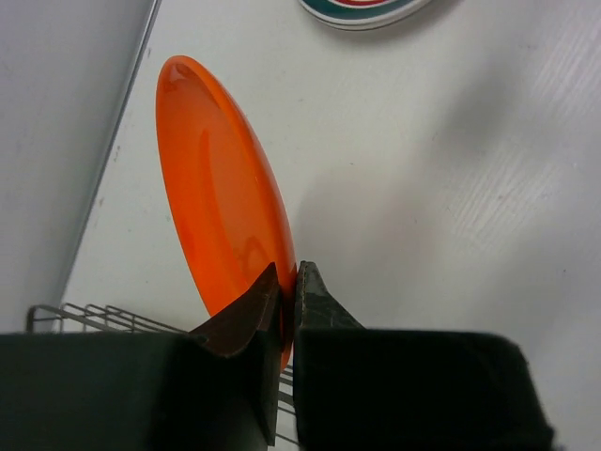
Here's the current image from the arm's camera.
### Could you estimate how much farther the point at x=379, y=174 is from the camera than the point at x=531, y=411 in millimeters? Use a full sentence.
The camera's distance to the point at x=379, y=174 is greater than its distance to the point at x=531, y=411 by 318 millimetres.

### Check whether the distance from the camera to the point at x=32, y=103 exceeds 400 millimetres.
yes

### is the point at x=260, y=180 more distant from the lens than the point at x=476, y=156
no

